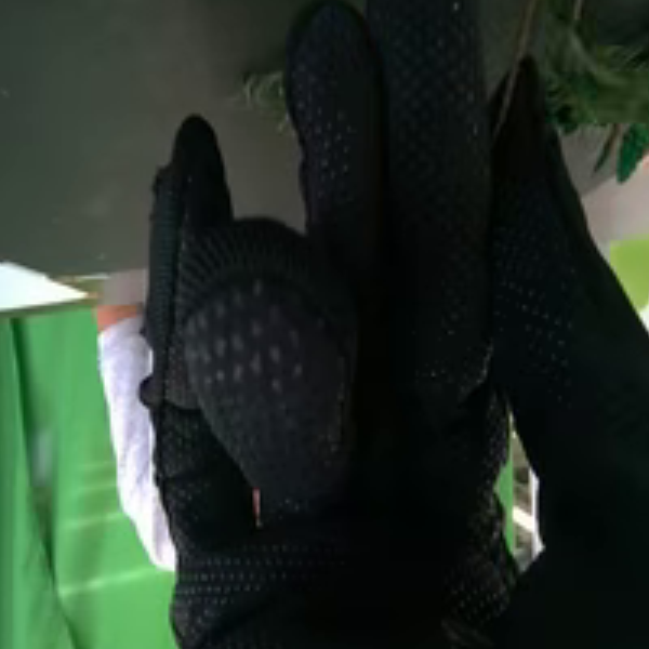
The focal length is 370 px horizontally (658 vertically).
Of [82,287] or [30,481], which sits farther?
[30,481]

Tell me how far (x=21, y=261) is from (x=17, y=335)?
1188 millimetres

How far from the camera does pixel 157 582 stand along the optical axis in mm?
1241

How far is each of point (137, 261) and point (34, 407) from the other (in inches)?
46.13

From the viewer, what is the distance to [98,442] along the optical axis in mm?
1197

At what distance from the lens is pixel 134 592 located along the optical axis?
1.227 m

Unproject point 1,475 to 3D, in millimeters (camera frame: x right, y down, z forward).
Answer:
(-975, 257, 1145)

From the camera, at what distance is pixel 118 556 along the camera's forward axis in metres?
1.210

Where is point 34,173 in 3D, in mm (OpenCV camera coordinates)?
(-129, -38, 169)

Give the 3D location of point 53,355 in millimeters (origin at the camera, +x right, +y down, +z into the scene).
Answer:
(-855, 55, 1189)

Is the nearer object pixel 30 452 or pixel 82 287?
pixel 82 287

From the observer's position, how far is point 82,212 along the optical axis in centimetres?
20.5

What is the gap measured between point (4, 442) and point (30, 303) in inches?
42.11

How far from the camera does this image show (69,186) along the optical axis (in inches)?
7.14

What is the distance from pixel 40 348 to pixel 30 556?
1.171 ft

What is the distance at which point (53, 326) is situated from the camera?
119.4cm

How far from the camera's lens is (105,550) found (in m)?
1.199

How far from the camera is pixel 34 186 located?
0.176 meters

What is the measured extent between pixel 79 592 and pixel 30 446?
0.297 metres

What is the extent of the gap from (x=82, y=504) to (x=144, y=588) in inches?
9.67
